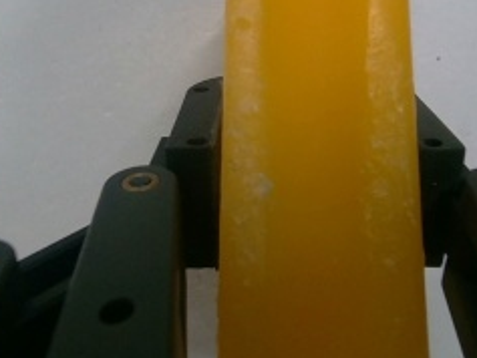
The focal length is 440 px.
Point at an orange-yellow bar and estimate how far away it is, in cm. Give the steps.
Position in the image: (323, 264)
Edges: (224, 124), (413, 124)
Size in the image = 413 - 224 = 189 px
Real size ≈ 3.2 cm
Distance = focal length · real size / size in the image = 440 · 3.2 / 189 = 7.4 cm
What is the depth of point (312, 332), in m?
0.067
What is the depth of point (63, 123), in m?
0.124
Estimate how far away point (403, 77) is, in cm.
7.6
